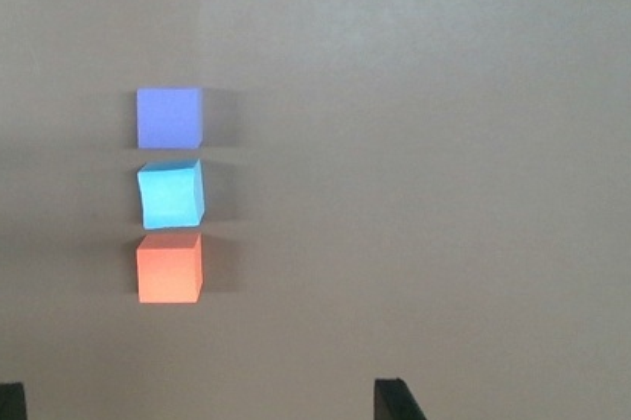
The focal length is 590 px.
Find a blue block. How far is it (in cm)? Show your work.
Location: (169, 184)
Endpoints: (168, 161), (173, 226)
Size in pixels = sqrt((173 - 168)^2 + (226 - 161)^2) = 65 px
True size: about 6.9 cm
Depth = focal length * true size / size in pixels = 590 * 6.9 / 65 = 62.6 cm
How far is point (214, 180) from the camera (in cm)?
66.3
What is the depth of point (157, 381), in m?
0.718
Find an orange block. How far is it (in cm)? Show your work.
Location: (169, 256)
Endpoints: (137, 267), (201, 267)
Size in pixels = 201 - 137 = 64 px
True size: about 6.8 cm
Depth = focal length * true size / size in pixels = 590 * 6.8 / 64 = 62.7 cm
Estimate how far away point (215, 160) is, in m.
0.659
